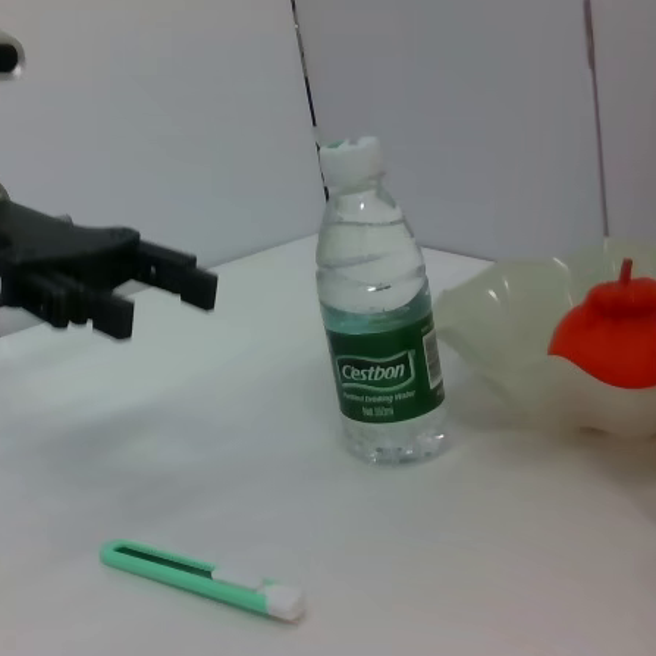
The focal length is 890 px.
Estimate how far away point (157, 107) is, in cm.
92.9
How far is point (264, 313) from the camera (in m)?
0.80
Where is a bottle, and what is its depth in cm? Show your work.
Pixel: (380, 332)
Opposite edges: (344, 141), (406, 460)
Apparent size = √((406 − 344)² + (460 − 141)²) = 325 px
Physical size ≈ 17.7 cm
Depth = focal length × physical size ÷ apparent size = 890 × 17.7 ÷ 325 = 48.5 cm
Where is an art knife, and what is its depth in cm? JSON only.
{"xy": [201, 581], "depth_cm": 41.6}
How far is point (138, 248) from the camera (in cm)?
45.8
